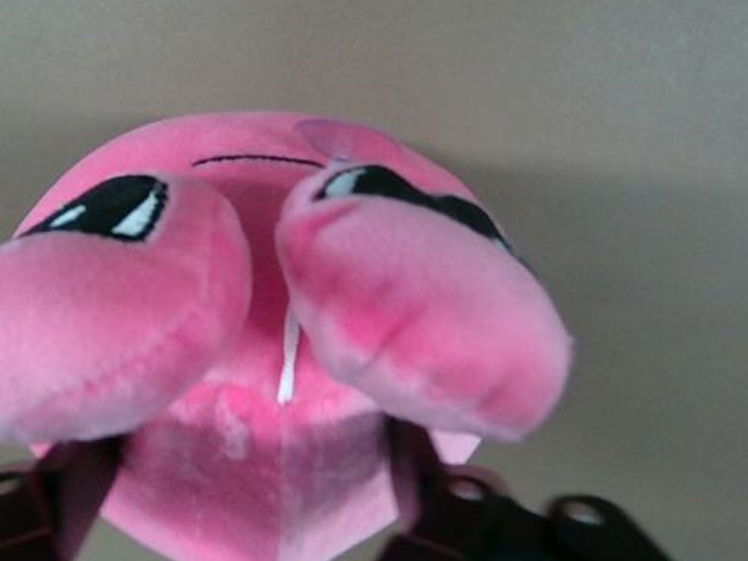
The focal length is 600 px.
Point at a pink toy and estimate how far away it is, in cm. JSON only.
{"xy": [238, 287], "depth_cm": 10.3}
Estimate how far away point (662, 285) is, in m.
0.274
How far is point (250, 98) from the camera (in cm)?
25.9
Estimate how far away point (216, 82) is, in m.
0.257
